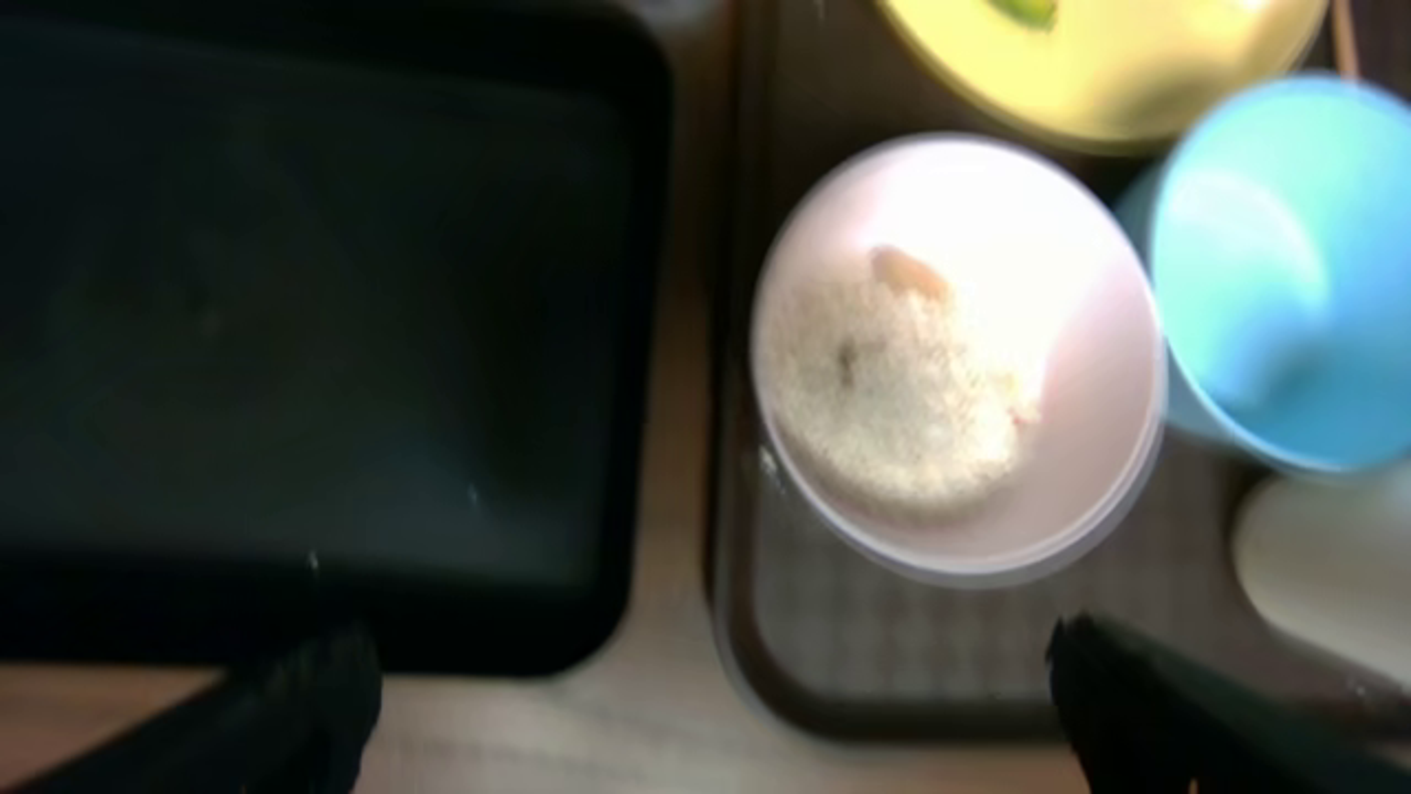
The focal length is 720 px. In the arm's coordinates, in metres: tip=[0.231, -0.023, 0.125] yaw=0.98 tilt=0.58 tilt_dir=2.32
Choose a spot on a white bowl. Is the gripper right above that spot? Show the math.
White bowl: pixel (957, 199)
Spot straight below the gripper: (644, 548)
Error right in the picture ≈ 0.094 m
Error up in the picture ≈ 0.110 m
Picture right, in the arm's axes = (cos(yaw), sin(yaw)) = (cos(0.98), sin(0.98)) = (0.557, 0.830)
Picture up, in the arm's axes = (-sin(yaw), cos(yaw)) = (-0.830, 0.557)
Move = error right × picture right + error up × picture up = 0.094 × (0.557, 0.830) + 0.110 × (-0.830, 0.557) = (-0.039, 0.139) m
New position = tip + move = (0.231, -0.023) + (-0.039, 0.139) = (0.192, 0.116) m
Distance to move = √((-0.039)² + 0.139²) = 0.144 m
Lined up (within 0.02 m)? 0.144 ≥ 0.02, so no
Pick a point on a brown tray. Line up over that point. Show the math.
Brown tray: pixel (878, 658)
Spot straight below the gripper: (644, 548)
Error right in the picture ≈ 0.077 m
Error up in the picture ≈ -0.036 m
Picture right, in the arm's axes = (cos(yaw), sin(yaw)) = (cos(0.98), sin(0.98)) = (0.557, 0.830)
Picture up, in the arm's axes = (-sin(yaw), cos(yaw)) = (-0.830, 0.557)
Move = error right × picture right + error up × picture up = 0.077 × (0.557, 0.830) + (-0.036) × (-0.830, 0.557) = (0.073, 0.044) m
New position = tip + move = (0.231, -0.023) + (0.073, 0.044) = (0.304, 0.021) m
Distance to move = √(0.073² + 0.044²) = 0.085 m
Lined up already (within 0.02 m)? 0.085 ≥ 0.02, so no
